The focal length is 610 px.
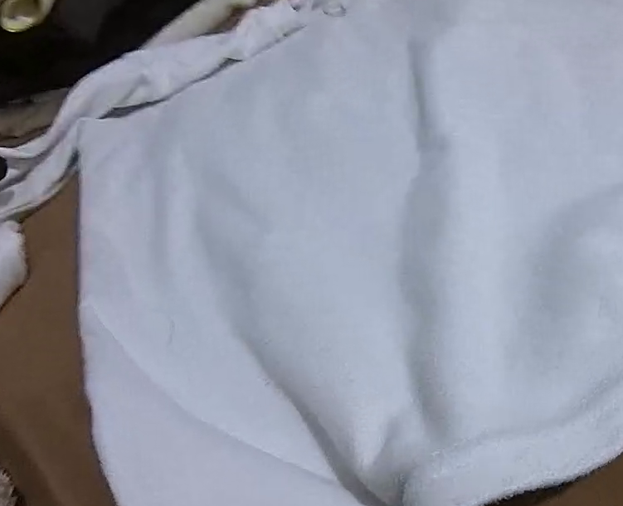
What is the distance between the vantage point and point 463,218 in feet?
0.70

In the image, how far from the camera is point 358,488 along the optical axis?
0.15 metres

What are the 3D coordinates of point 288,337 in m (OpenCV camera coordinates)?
(-0.008, 0.027, 0.196)

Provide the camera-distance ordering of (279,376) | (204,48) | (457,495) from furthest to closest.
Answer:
(204,48) → (279,376) → (457,495)

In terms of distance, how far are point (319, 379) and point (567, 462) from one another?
7.6 centimetres

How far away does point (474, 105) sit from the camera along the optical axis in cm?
28.7

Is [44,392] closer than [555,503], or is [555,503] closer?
[555,503]

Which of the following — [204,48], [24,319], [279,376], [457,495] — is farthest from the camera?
[204,48]

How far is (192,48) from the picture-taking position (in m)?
0.53

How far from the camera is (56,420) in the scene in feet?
0.78

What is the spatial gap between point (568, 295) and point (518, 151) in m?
0.10

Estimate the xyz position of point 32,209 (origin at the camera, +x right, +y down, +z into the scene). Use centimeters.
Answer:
(-21.0, -4.1, 42.9)

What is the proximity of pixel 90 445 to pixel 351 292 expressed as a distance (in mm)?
117

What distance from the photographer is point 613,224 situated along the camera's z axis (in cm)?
19.7

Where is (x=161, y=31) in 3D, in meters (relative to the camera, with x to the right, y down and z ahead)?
(-0.171, -0.250, 0.640)

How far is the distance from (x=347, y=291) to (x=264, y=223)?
0.208ft

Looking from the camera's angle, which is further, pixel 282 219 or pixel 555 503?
pixel 282 219

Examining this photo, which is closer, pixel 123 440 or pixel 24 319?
pixel 123 440

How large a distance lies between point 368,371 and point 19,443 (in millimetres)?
165

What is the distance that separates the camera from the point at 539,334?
163 millimetres

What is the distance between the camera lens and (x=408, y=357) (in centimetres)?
17.5

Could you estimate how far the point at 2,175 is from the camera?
451 millimetres
